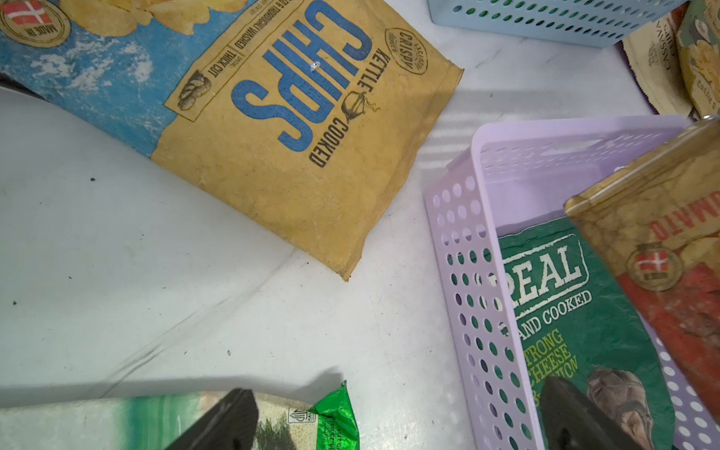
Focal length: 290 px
10 cm — is the spot at (x=258, y=351) closer than that to the camera?
Answer: nope
I'd like to know the distance between the spot at (x=347, y=7) and the spot at (x=135, y=229).
Answer: approx. 20.6 cm
Measure the straight-line distance from the spot at (x=452, y=389) to the spot at (x=445, y=442).
Answer: approx. 3.7 cm
camera to the spot at (x=315, y=94) distance pls
Answer: approx. 20.8 cm
How far from the camera would you say the spot at (x=347, y=7) is?
Answer: approx. 22.7 cm
